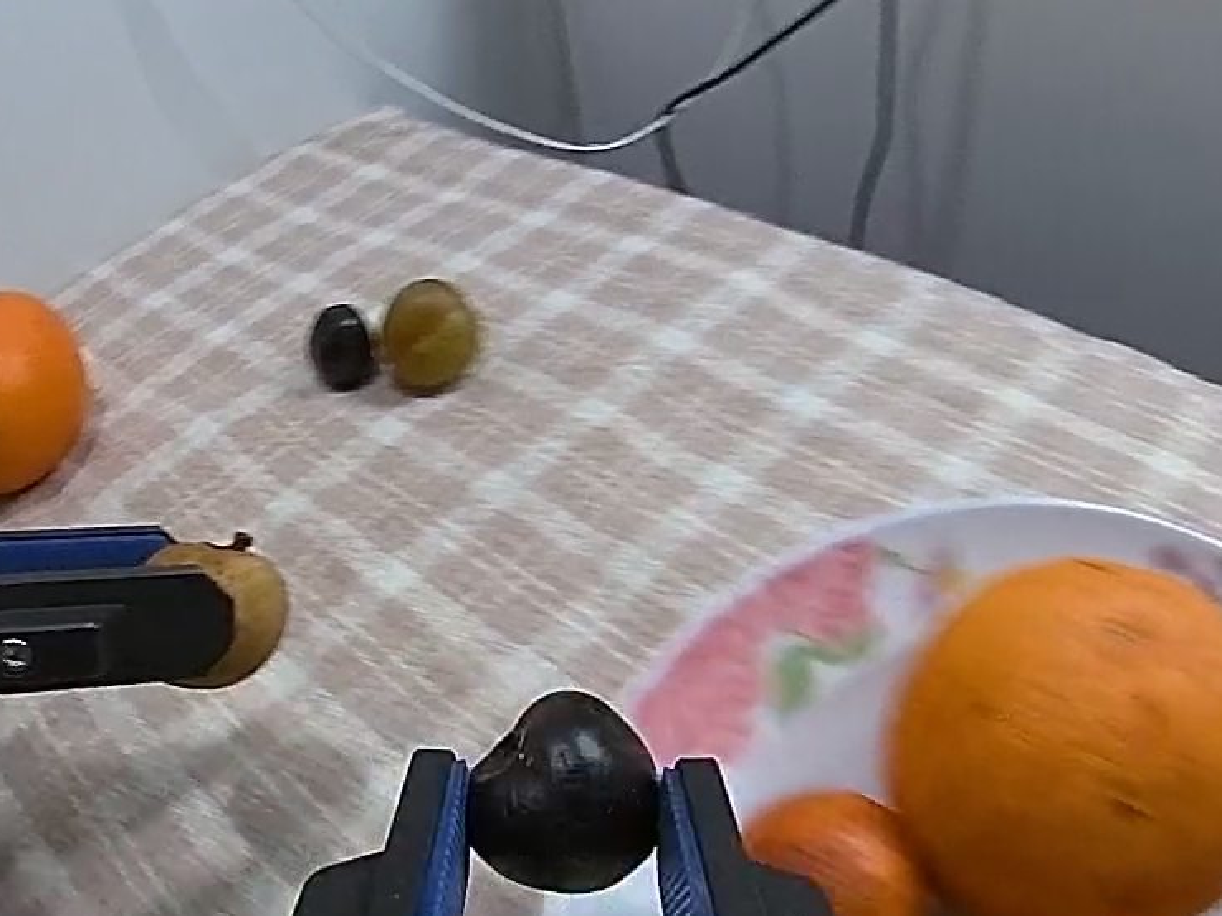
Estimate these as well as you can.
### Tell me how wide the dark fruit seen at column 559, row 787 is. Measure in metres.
The dark fruit seen at column 559, row 787 has a width of 0.023 m.

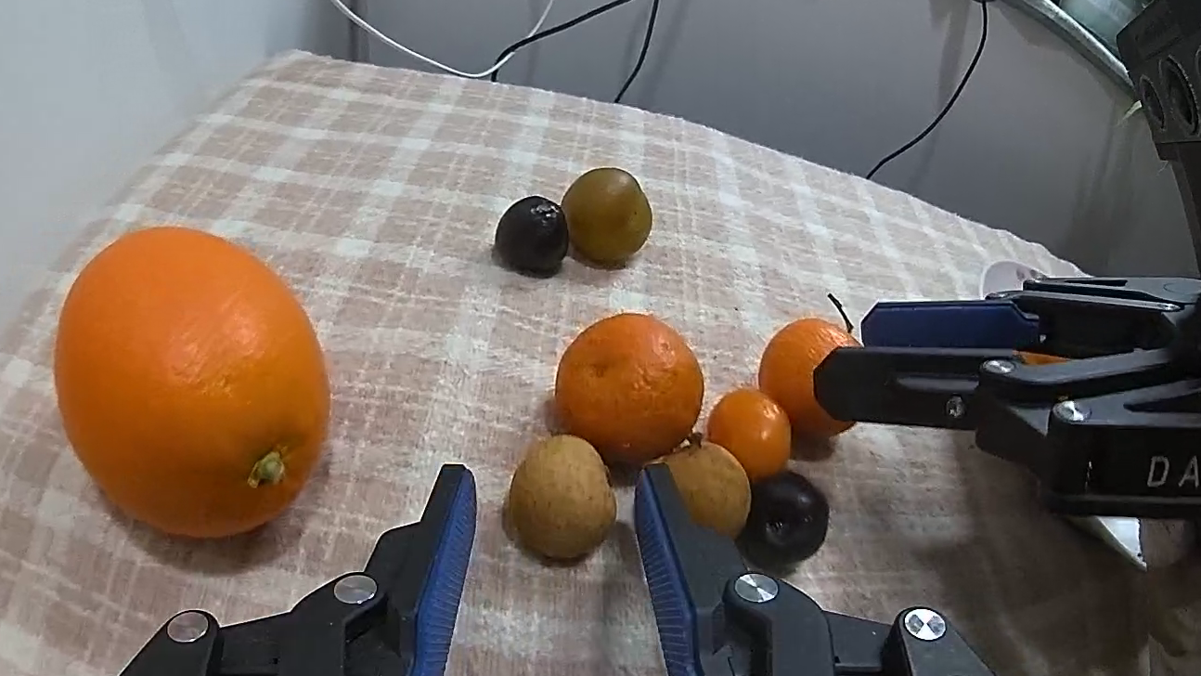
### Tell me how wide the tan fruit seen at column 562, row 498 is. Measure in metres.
The tan fruit seen at column 562, row 498 has a width of 0.026 m.

